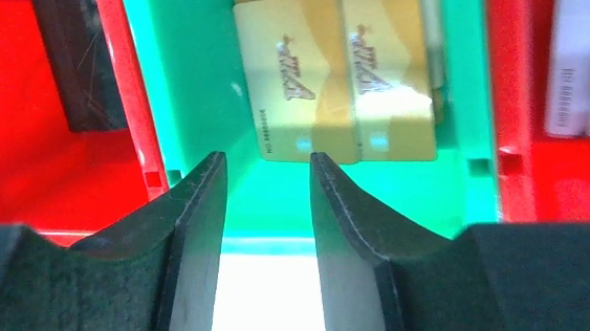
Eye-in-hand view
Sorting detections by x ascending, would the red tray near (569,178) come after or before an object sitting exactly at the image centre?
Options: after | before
after
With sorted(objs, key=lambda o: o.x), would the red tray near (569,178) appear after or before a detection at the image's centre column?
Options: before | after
after
